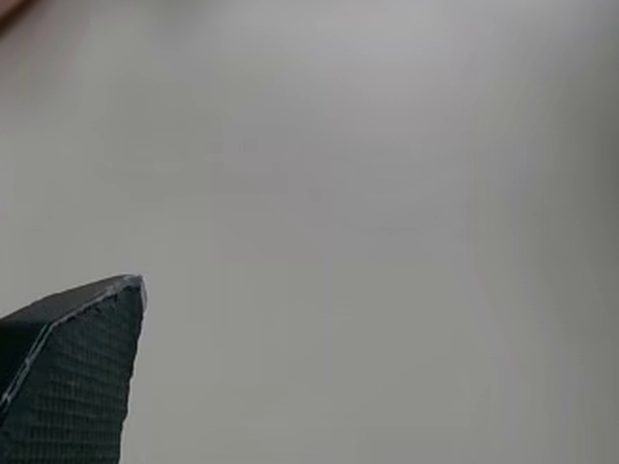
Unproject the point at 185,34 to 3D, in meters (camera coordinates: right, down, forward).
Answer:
(-0.043, -0.069, 0.261)

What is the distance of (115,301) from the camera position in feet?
0.301

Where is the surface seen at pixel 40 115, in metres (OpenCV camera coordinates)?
(-0.085, -0.037, 0.238)

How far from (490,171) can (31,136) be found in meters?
0.139

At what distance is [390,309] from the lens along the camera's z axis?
0.586 ft

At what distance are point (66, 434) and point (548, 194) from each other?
154mm

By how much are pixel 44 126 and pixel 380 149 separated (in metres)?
0.106

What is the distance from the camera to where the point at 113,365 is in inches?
3.58

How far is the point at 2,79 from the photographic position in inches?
9.87

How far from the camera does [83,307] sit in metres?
0.082

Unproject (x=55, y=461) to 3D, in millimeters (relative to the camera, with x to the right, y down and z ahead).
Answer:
(-25, 22, 72)

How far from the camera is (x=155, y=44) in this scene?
0.259 metres

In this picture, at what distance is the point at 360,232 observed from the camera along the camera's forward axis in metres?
0.195

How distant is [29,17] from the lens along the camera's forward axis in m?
0.274

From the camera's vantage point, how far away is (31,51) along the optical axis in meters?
0.260
